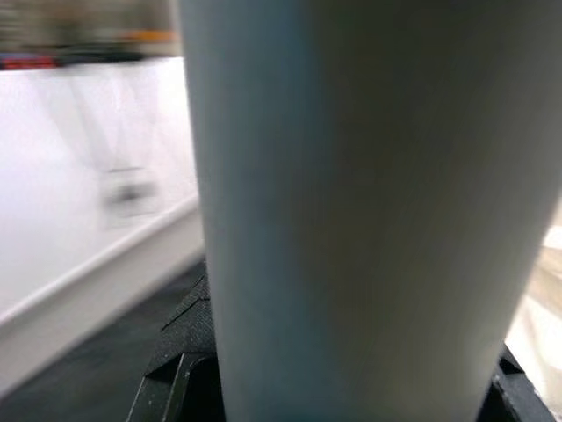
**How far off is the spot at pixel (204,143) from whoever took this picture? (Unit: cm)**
5.0 centimeters.

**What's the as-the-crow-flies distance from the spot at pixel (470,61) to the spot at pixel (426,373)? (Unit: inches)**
1.8 inches.

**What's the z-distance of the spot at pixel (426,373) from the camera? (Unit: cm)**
5.6 centimeters.

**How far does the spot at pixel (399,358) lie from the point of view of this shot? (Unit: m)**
0.053 meters.

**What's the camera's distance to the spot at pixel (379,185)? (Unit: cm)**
4.2 centimeters.

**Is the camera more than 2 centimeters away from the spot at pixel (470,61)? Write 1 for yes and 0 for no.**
1

